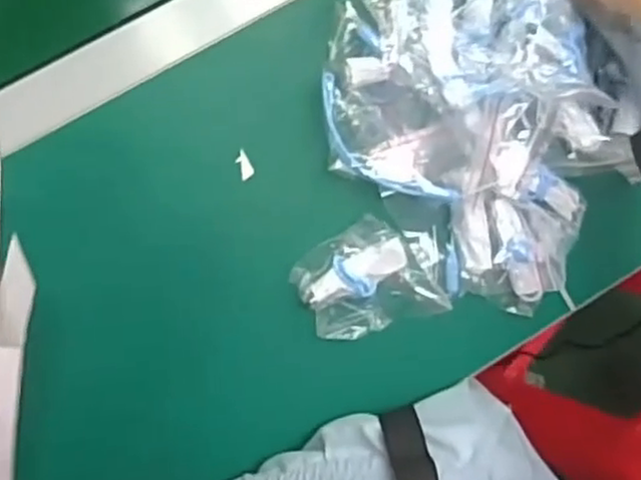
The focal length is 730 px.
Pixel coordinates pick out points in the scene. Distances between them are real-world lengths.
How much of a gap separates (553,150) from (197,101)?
0.826 feet

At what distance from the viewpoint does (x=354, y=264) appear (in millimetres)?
504

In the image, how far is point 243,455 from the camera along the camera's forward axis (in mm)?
510

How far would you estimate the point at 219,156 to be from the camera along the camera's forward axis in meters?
0.513

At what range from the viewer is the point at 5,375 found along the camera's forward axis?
1.211ft

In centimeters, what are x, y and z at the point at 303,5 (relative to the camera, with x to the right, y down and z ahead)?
(-1.2, -16.7, 50.4)

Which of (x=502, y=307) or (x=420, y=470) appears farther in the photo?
(x=502, y=307)

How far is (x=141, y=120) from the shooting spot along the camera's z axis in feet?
1.670

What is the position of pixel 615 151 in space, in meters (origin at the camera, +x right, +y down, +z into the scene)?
(0.204, -0.063, 0.517)

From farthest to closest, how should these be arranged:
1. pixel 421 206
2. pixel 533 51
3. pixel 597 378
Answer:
1. pixel 597 378
2. pixel 421 206
3. pixel 533 51

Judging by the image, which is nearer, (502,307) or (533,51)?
(533,51)

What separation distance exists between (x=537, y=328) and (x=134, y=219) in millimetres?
298

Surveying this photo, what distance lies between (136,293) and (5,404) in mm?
148

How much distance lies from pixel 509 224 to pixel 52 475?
1.169 feet

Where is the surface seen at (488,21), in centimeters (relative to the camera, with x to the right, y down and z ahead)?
(11.6, -15.3, 50.6)

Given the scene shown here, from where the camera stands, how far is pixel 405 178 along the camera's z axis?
1.653 ft

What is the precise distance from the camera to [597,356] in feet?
4.266

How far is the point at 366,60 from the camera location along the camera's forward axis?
1.638ft

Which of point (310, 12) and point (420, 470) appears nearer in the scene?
point (420, 470)

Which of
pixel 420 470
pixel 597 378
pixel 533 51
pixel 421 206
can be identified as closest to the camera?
pixel 420 470

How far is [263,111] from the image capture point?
20.14 inches

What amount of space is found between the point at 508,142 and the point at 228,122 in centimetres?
19.4

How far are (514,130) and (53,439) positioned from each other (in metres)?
0.379
